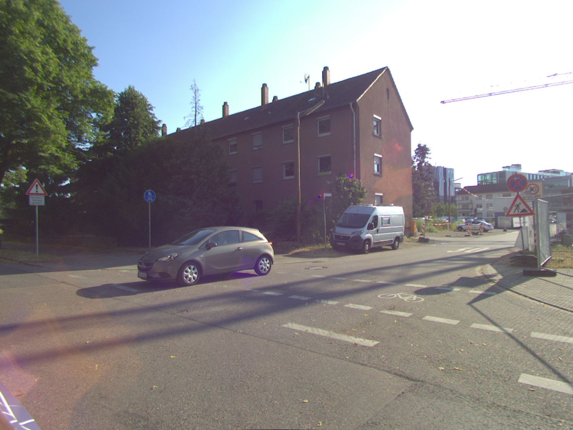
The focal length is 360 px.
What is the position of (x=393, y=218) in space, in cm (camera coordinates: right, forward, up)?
(607, 2037, -18)

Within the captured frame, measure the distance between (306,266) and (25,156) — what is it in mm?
18722

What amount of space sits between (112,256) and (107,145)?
14673 millimetres

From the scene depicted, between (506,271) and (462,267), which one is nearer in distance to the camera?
(506,271)

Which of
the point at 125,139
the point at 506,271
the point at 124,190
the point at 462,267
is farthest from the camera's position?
the point at 125,139

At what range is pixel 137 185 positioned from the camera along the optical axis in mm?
21264

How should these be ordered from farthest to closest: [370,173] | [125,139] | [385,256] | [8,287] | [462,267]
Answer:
1. [125,139]
2. [370,173]
3. [385,256]
4. [462,267]
5. [8,287]

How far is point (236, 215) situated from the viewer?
23115 millimetres

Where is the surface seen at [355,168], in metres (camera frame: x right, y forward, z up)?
(4.61, 24.01, 3.03)

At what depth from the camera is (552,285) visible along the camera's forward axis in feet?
26.4

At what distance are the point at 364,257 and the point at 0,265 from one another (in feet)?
48.5

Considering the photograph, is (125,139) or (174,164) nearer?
(174,164)

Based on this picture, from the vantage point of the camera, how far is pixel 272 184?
29.0 metres

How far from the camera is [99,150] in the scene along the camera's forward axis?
91.5 feet

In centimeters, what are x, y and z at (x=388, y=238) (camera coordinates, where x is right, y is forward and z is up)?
(569, 2010, -129)

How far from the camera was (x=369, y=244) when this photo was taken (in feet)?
60.9

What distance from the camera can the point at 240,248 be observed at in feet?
33.0

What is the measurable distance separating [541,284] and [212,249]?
7.83 meters

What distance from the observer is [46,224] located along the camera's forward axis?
42639mm

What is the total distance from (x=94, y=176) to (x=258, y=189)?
1273 centimetres

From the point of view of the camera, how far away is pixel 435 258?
14.9 meters

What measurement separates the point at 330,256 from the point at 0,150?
2277 centimetres

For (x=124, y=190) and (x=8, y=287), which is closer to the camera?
(x=8, y=287)
